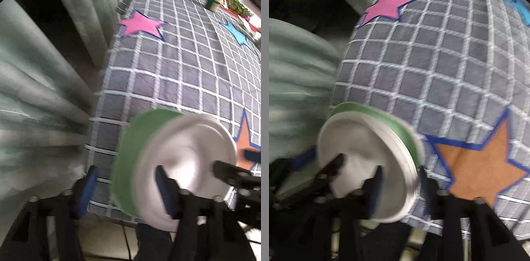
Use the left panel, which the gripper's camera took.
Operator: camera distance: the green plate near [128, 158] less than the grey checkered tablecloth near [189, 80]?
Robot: Yes
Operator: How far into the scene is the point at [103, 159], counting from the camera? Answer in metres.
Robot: About 0.175 metres from the camera.
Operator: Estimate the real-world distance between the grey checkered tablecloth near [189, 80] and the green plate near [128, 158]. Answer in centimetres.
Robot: Somewhere around 17.0 centimetres.
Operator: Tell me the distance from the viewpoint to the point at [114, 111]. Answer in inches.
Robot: Approximately 7.1 inches.
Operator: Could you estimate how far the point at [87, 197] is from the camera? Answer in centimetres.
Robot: Maybe 8.1 centimetres.
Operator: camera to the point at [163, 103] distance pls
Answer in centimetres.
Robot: 18.3 centimetres from the camera.
